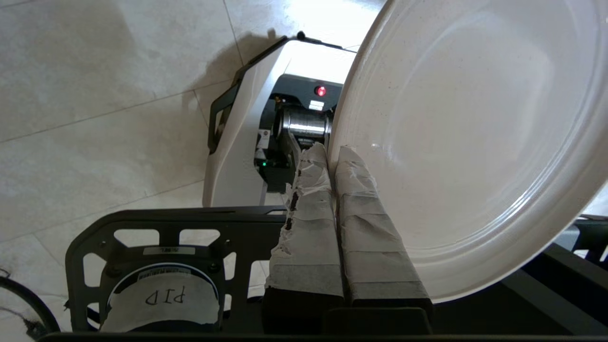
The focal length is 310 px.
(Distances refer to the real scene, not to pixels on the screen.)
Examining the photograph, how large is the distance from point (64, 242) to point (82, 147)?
1.339ft

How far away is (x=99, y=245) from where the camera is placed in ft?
0.81

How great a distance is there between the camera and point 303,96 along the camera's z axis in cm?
87.7

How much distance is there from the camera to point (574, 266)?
1.006 feet

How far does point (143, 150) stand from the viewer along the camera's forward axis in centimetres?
106.9

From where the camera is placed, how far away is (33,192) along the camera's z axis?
1.04 metres

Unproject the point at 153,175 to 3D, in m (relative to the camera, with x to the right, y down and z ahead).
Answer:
(-0.549, 0.000, 1.120)

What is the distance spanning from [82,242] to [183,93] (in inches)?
33.94

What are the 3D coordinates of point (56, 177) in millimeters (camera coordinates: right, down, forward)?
(-844, 6, 1038)

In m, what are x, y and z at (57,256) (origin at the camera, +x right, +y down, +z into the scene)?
(-0.947, 0.312, 1.172)

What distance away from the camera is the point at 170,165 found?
1117mm

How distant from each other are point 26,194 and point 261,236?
3.886ft

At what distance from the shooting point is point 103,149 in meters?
1.03

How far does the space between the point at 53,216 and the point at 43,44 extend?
1.937 ft

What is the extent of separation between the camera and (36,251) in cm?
114.4

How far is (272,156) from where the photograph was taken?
0.99 m

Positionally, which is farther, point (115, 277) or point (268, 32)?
point (268, 32)

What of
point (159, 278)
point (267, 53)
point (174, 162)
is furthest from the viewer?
point (174, 162)

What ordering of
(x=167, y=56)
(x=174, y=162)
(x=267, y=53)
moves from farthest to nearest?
(x=174, y=162) → (x=167, y=56) → (x=267, y=53)

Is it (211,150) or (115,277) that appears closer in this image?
(115,277)

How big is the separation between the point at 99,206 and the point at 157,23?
26.90 inches

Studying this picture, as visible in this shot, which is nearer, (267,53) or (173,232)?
(173,232)

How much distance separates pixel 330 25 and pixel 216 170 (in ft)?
2.00
